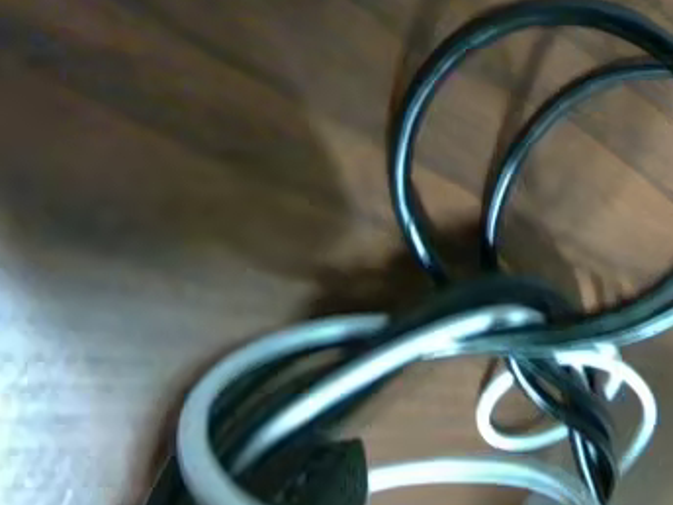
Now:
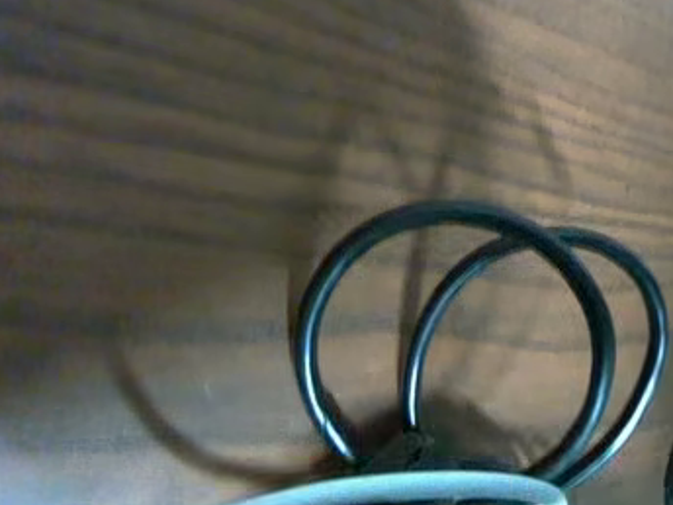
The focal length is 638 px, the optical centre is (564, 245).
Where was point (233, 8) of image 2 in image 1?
out of view
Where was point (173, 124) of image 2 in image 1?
out of view
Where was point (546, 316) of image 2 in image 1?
out of view
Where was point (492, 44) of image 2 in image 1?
out of view
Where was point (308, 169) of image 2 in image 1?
out of view
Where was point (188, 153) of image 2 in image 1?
out of view
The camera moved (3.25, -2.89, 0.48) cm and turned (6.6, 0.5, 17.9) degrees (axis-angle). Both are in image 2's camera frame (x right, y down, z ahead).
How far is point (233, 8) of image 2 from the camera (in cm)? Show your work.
In image 1: out of view, so can't triangulate
Estimated depth ≈ 10.8 cm
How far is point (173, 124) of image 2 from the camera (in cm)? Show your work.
In image 1: out of view, so can't triangulate
Estimated depth ≈ 10.4 cm
